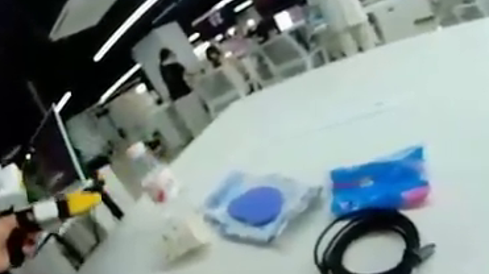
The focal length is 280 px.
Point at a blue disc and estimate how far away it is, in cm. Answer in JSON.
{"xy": [258, 206], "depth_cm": 42.6}
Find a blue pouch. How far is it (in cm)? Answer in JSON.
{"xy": [390, 182], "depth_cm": 31.0}
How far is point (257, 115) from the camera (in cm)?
91.5
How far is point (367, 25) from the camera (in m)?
2.37
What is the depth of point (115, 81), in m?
5.00
